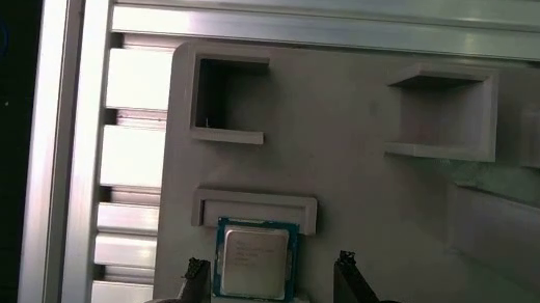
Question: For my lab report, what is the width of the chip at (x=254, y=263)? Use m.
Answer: 0.036

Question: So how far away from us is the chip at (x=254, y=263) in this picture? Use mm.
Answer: 188

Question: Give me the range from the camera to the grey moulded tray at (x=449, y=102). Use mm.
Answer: 193

